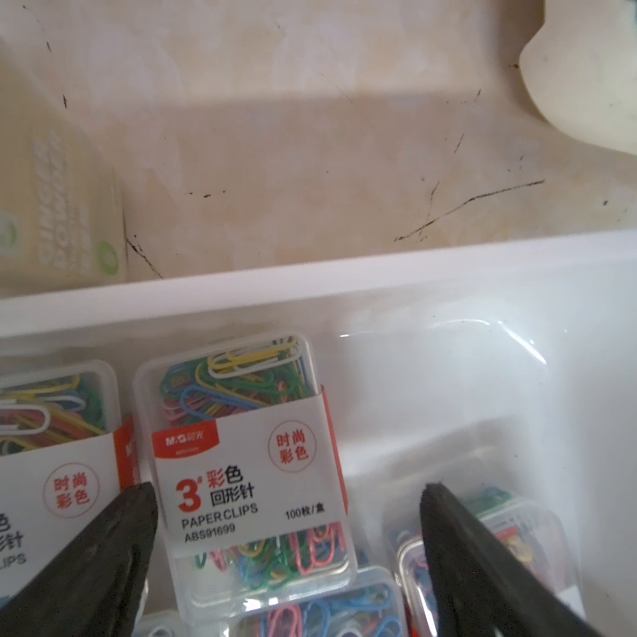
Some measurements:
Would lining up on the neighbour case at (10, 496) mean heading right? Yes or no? No
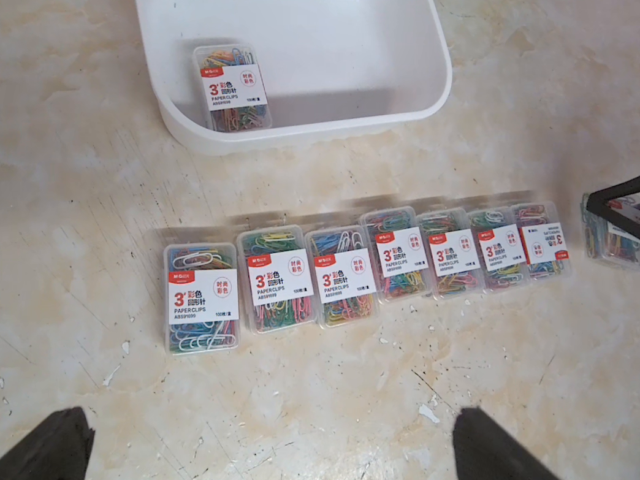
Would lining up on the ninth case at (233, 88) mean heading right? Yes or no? No
